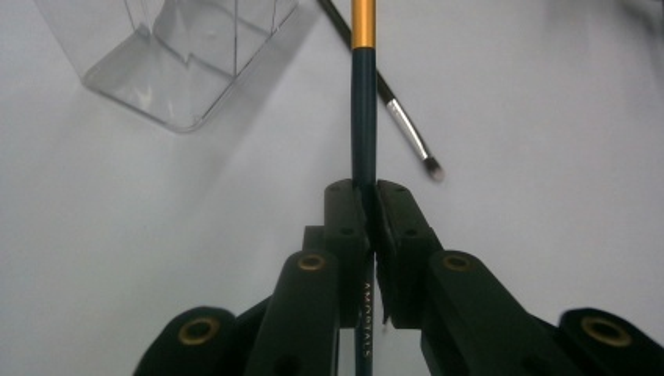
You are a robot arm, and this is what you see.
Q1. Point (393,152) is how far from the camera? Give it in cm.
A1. about 18.6 cm

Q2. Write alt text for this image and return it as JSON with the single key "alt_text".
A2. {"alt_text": "Black gripper jaws holding a dark blue and gold handle over a white surface, with a small brush and a clear plastic container nearby"}

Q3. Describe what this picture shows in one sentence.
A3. A black robotic gripper holds a slender dark blue handle with a gold section above a white surface, where a small dark-handled brush and a clear plastic container also sit.

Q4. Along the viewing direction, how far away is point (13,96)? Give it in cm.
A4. about 14.6 cm

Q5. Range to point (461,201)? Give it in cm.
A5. about 18.3 cm

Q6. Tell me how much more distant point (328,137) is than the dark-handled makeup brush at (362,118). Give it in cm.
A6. about 8.6 cm

